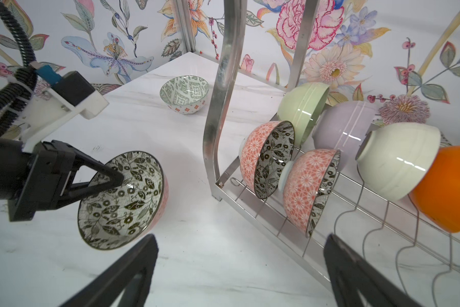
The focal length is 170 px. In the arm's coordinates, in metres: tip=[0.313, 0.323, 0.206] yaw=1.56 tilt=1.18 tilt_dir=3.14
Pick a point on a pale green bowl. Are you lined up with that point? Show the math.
Pale green bowl: pixel (302, 103)
Going straight down, the gripper lands at: (237, 280)
Error right in the image ≈ 0.103 m
Error up in the image ≈ 0.202 m
Image right, in the arm's axes = (cos(yaw), sin(yaw)) = (cos(1.56), sin(1.56)) = (0.011, 1.000)
Image up, in the arm's axes = (-sin(yaw), cos(yaw)) = (-1.000, 0.011)
Move = error right × image right + error up × image up = 0.103 × (0.011, 1.000) + 0.202 × (-1.000, 0.011) = (-0.201, 0.105) m
Goal = tip + move = (0.313, 0.323) + (-0.201, 0.105) = (0.112, 0.428) m
Length of the move = √((-0.201)² + 0.105²) = 0.227 m
Lined up (within 0.02 m)? 0.227 ≥ 0.02, so no
